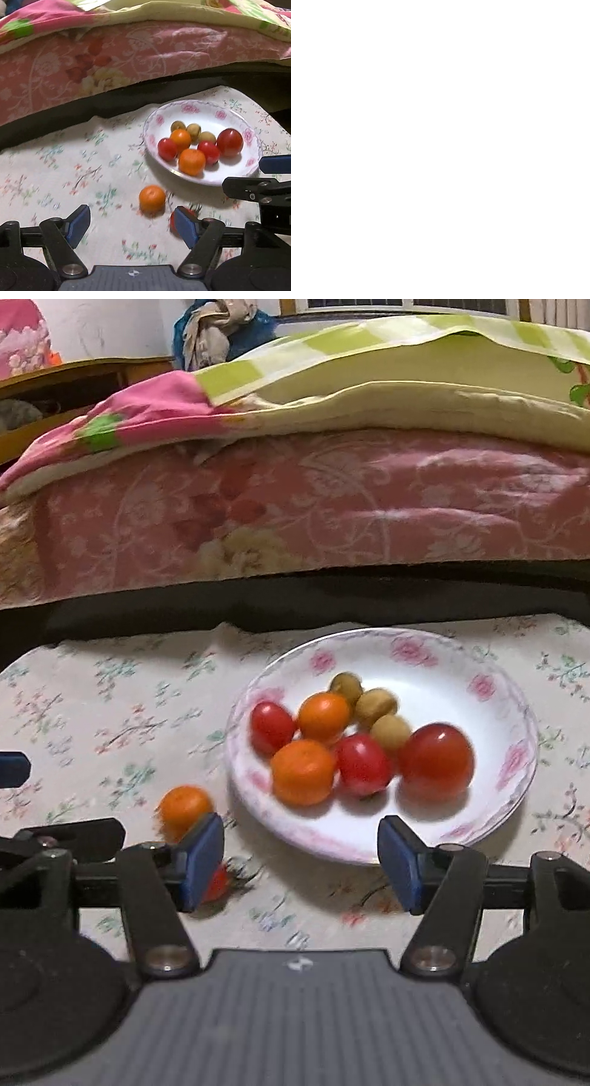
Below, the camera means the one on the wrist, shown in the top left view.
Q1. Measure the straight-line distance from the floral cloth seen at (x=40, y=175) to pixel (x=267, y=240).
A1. approx 29.2 centimeters

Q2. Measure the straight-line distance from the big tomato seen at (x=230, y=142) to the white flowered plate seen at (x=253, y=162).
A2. approx 4.4 centimeters

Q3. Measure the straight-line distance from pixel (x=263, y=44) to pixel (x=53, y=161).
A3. approx 55.7 centimeters

